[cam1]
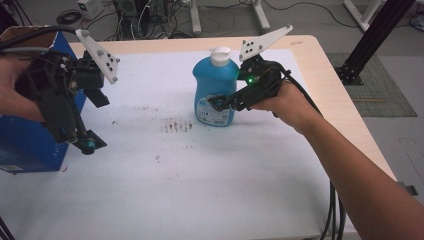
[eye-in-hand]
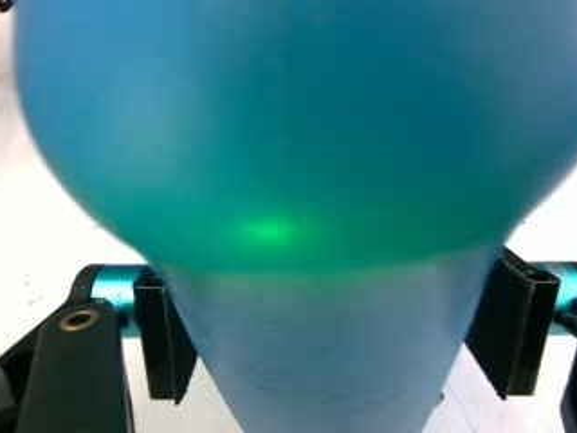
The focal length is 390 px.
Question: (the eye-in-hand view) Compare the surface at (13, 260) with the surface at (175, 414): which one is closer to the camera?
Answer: The surface at (175, 414)

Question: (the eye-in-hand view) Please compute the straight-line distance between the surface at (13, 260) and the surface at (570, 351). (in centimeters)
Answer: 28.5 cm

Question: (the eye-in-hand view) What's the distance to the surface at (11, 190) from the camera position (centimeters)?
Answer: 26.4 cm

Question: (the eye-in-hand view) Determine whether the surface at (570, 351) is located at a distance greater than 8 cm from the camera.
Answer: Yes

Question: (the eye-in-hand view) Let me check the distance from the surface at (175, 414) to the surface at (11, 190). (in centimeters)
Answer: 20.2 cm

